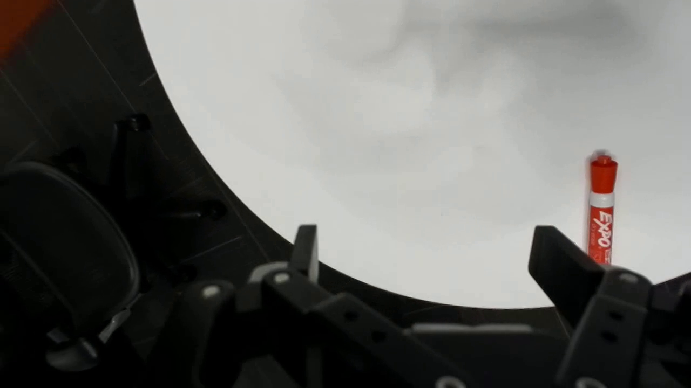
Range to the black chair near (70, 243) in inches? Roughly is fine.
45
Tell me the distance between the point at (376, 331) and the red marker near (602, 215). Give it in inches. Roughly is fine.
12
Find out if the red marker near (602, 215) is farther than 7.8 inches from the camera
yes
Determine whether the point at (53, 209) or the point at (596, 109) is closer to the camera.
point at (596, 109)
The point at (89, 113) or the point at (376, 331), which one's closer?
point at (376, 331)
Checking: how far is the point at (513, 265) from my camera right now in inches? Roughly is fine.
15
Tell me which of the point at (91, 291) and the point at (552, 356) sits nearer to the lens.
point at (552, 356)
